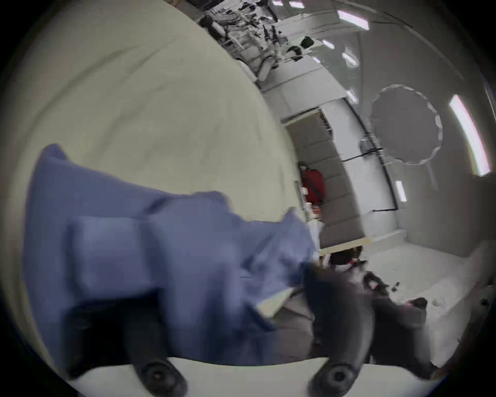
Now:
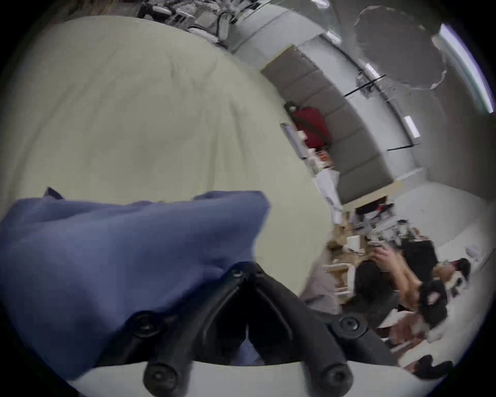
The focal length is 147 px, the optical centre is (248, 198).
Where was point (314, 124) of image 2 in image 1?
[316, 184]
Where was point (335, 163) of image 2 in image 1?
[323, 216]
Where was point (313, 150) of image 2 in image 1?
[309, 203]
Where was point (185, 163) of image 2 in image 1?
[272, 203]
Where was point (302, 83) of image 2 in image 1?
[315, 148]
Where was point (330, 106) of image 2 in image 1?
[331, 173]
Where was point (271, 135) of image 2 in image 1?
[291, 190]
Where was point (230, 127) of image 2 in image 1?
[280, 185]
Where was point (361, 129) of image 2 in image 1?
[349, 195]
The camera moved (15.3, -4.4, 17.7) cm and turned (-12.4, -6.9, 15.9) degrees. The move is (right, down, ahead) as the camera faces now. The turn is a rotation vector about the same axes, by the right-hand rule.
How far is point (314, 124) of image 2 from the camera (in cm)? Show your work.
Same point in image 1: (316, 184)
Lens distortion: too large to triangulate
Depth ≈ 60.7 cm
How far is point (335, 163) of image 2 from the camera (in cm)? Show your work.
Same point in image 1: (323, 216)
Lens distortion: too large to triangulate
Depth ≈ 68.2 cm
